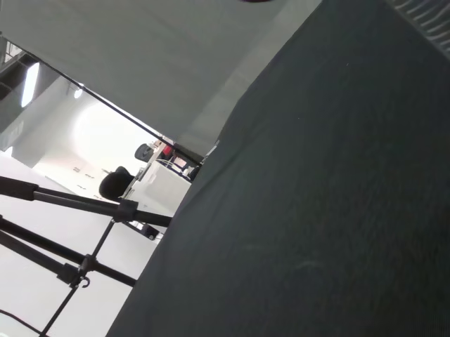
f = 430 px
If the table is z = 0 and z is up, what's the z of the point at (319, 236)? approx. 0 millimetres
